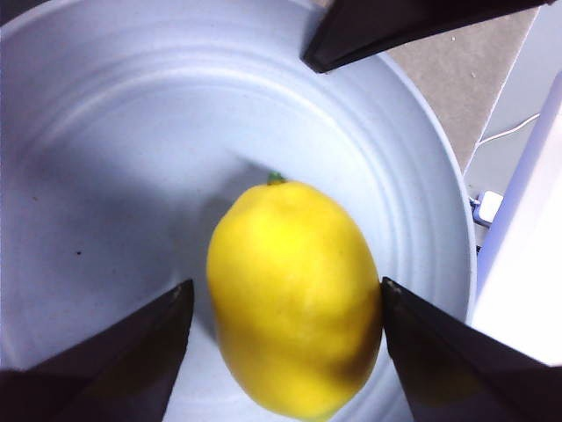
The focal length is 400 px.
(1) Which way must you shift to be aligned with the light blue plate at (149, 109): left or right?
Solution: Going by the photo, left.
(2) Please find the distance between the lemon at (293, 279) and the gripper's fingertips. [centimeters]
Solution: It measures 1.9 cm.
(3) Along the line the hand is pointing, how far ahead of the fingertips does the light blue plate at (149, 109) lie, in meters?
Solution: 0.066 m along the approach axis.
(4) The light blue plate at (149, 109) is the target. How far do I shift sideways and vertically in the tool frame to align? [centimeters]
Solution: Go 6.1 cm to the left and 5.2 cm up.
